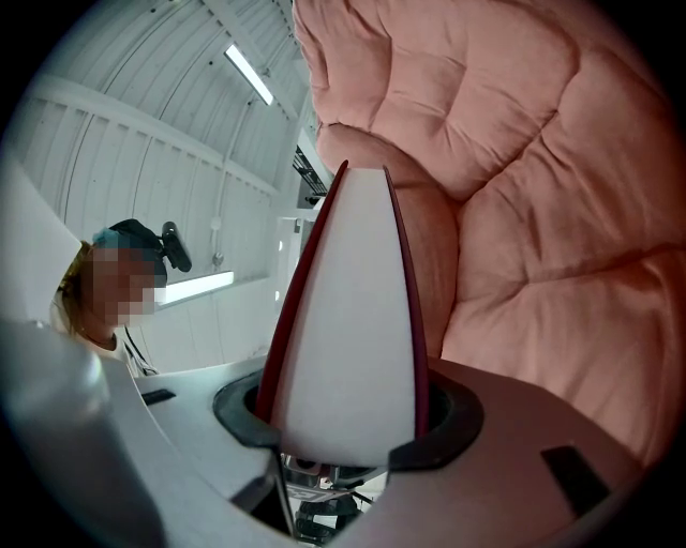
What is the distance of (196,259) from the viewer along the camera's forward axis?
1.761 meters

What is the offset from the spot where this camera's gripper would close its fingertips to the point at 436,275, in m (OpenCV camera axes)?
(0.168, -0.047, 0.158)

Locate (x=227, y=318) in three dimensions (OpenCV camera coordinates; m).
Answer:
(-2.071, 0.809, 2.408)

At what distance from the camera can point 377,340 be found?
69mm

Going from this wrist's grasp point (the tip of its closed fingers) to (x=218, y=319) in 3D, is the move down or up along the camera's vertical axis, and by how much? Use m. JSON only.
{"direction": "down", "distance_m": 0.722}

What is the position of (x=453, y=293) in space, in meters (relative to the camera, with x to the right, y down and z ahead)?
(0.196, 0.039, 0.261)

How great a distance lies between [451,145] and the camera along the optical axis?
21.6cm

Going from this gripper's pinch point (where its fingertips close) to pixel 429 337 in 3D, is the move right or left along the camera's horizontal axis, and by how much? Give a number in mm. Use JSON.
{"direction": "right", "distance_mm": 154}

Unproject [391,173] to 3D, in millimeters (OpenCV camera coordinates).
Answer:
(106, -229, 335)

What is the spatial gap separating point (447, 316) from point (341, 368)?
26.8 centimetres

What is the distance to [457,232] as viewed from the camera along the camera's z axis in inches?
10.85

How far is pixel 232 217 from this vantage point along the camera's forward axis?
2.283 metres

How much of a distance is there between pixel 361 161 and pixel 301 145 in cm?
504.0

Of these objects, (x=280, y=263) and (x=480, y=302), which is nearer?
(x=480, y=302)

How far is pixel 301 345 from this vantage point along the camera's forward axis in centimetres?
6.7

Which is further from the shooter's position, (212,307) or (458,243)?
(212,307)

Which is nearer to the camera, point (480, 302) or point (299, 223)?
point (480, 302)

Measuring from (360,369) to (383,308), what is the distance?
0.100 feet

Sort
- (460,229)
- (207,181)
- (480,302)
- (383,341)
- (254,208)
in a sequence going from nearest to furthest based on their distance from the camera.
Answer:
(383,341)
(480,302)
(460,229)
(207,181)
(254,208)

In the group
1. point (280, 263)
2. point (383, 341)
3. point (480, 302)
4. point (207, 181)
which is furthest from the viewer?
point (280, 263)

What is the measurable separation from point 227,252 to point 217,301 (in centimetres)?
82.4

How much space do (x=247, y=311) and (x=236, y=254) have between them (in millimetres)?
1202

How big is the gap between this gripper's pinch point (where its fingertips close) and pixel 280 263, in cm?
398.5

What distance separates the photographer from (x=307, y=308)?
76mm

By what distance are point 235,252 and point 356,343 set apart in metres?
3.148

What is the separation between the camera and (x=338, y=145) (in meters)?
0.382

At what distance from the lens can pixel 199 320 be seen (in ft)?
5.965
